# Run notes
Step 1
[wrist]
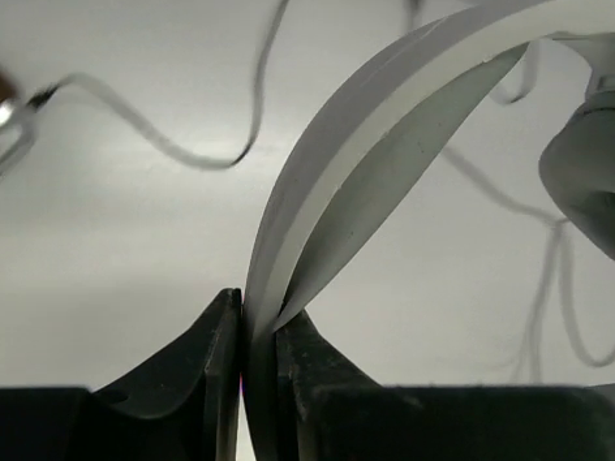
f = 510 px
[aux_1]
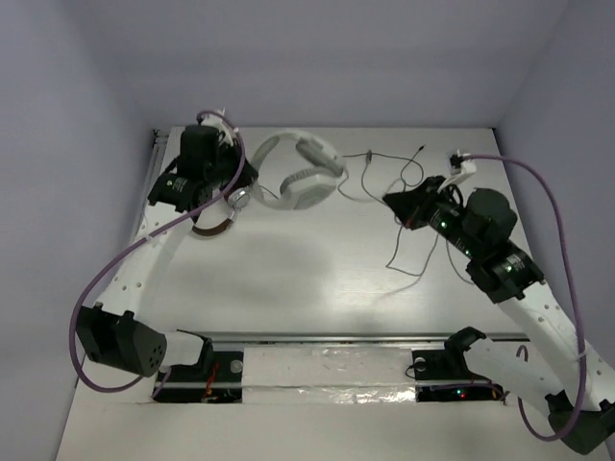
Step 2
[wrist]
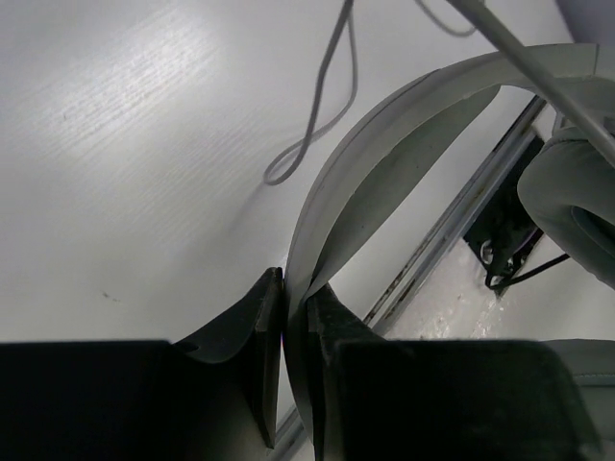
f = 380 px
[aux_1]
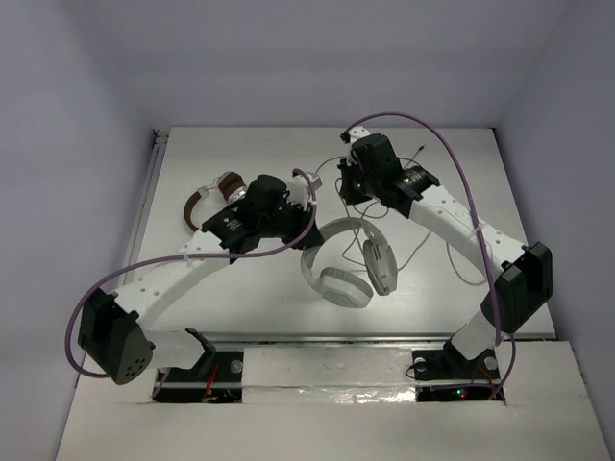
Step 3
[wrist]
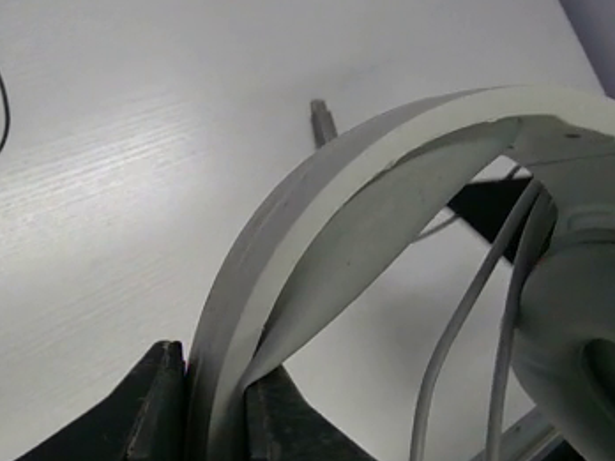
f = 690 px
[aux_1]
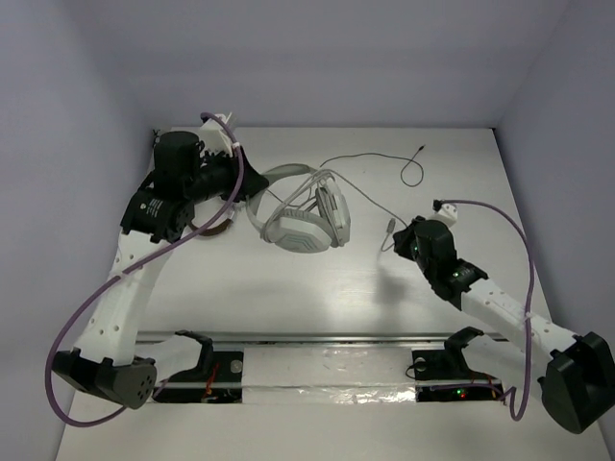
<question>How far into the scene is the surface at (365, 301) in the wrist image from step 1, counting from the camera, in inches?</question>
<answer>19.1 inches</answer>
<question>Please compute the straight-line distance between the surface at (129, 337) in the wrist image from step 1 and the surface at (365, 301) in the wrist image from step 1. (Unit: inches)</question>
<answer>8.6 inches</answer>
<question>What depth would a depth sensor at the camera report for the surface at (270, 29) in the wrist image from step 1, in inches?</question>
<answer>17.9 inches</answer>
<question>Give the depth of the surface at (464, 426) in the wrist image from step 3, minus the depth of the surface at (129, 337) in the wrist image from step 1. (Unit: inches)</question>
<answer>8.5 inches</answer>
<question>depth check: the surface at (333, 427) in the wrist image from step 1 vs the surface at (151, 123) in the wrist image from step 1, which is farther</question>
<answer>the surface at (151, 123) in the wrist image from step 1</answer>
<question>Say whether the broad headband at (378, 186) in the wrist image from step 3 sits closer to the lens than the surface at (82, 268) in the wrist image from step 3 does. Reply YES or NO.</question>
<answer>YES</answer>
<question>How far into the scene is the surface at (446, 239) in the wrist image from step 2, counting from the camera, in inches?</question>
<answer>17.0 inches</answer>
